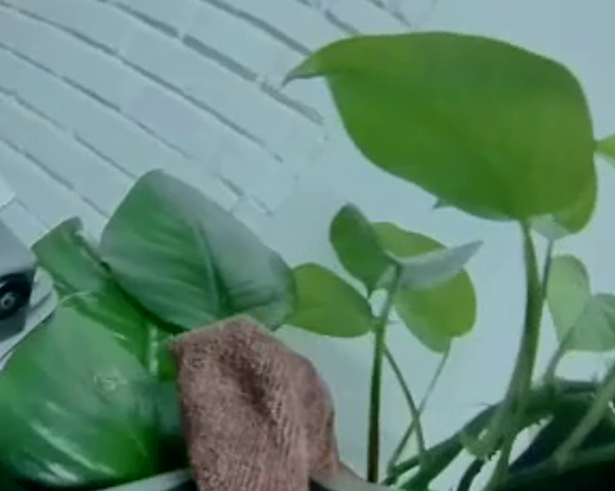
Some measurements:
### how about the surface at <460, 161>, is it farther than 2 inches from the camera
yes

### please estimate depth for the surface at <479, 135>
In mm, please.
approximately 113 millimetres

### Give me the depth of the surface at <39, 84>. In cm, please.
approximately 35.8 centimetres

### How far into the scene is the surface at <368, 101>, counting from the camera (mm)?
approximately 117 millimetres

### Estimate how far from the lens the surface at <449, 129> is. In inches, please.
approximately 4.5 inches

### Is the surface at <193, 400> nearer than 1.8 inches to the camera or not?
no

